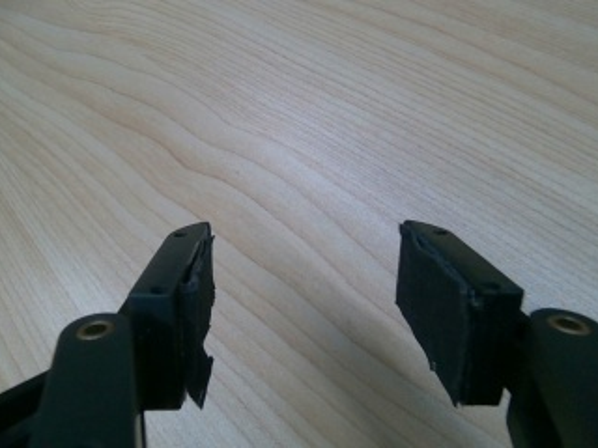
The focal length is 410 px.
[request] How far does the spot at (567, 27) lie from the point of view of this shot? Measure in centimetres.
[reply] 17.3
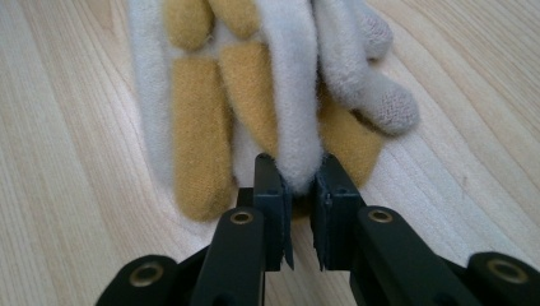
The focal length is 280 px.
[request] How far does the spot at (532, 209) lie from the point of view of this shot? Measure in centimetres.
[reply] 10.9
